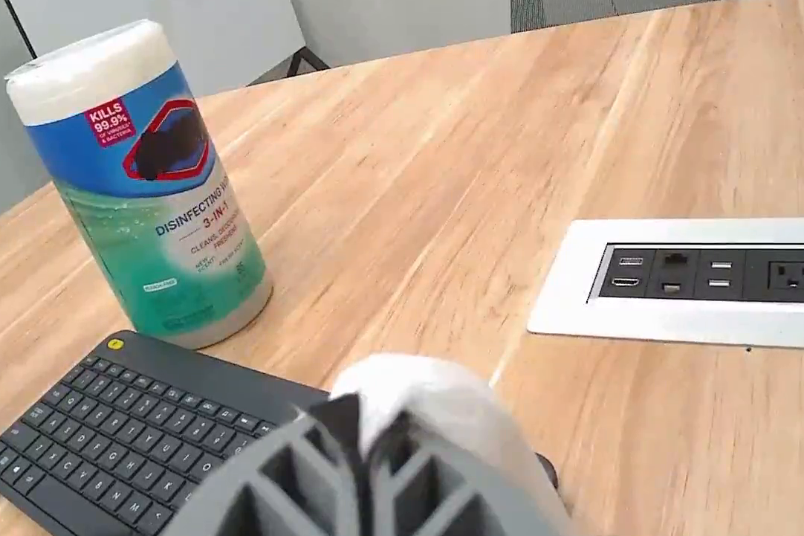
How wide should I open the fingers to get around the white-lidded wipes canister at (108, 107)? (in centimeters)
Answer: 10.2
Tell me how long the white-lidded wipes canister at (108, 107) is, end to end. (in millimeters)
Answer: 215
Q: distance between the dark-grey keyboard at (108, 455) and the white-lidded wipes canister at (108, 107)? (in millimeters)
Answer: 203
